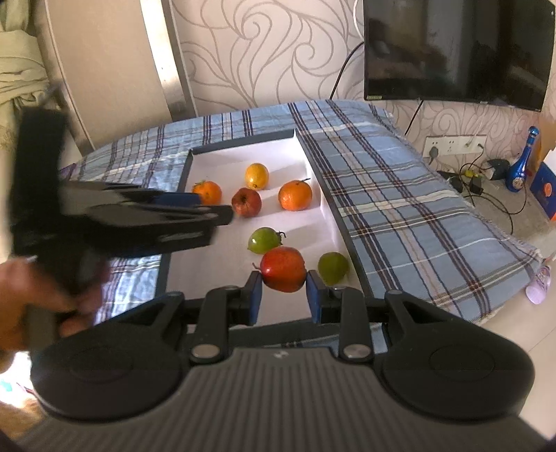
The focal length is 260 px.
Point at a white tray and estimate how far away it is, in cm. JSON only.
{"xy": [225, 263], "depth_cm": 26.0}
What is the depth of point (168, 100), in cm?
55.2
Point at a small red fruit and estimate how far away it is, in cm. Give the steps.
Location: (282, 266)
Edges: (279, 290), (288, 246)
Size in pixels = sqrt((288 - 279)^2 + (290 - 246)^2) = 45 px
Actual size: about 2.5 cm
Depth = focal length * actual size / size in pixels = 260 * 2.5 / 45 = 14.4 cm
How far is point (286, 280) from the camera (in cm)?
13.5
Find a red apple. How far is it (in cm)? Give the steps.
Location: (246, 201)
Edges: (231, 202), (261, 202)
Size in pixels = 261 - 231 = 30 px
Actual size: about 3.3 cm
Depth = focal length * actual size / size in pixels = 260 * 3.3 / 30 = 28.6 cm
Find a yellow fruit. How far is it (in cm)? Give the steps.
Location: (257, 173)
Edges: (245, 176), (268, 176)
Size in pixels = 268 - 245 = 23 px
Actual size: about 3.1 cm
Depth = focal length * actual size / size in pixels = 260 * 3.1 / 23 = 35.0 cm
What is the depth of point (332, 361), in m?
0.05
